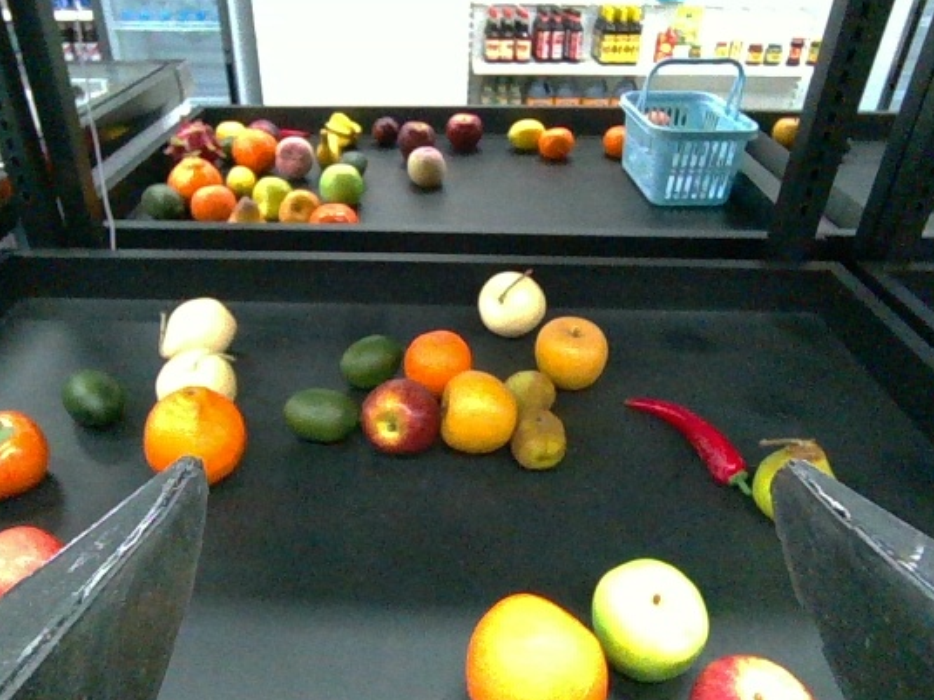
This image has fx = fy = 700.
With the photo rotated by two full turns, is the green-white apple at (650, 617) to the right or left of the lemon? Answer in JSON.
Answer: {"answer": "right"}
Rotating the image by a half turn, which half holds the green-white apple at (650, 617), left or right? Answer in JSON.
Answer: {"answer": "left"}
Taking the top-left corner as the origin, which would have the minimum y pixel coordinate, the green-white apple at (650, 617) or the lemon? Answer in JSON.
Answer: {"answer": "the lemon"}
